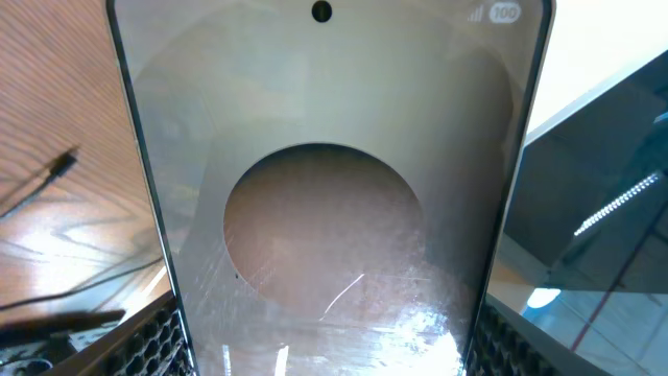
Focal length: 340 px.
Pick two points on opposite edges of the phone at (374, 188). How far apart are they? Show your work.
Physical size ≈ 8.4 cm
Edges: (149, 188), (509, 188)
Size in pixels = 509 - 149 = 360 px
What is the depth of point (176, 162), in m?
0.077
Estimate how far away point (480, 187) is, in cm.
7.7
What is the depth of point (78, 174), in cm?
35.4
